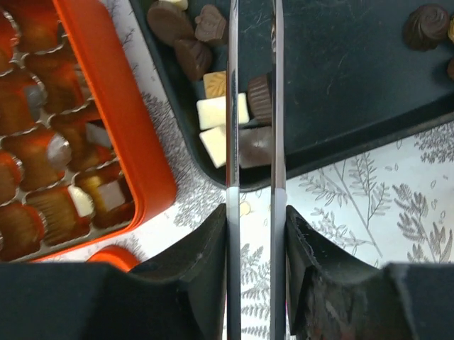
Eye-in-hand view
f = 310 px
If a conveyor moved the chocolate at 194,53 sideways until it reached the gripper, would it carry the chocolate at 194,53 left or right in the camera image?
right

Which half of the frame is the better place to drop a tool that must not touch the part of the black tray at 371,91, right or left?
left

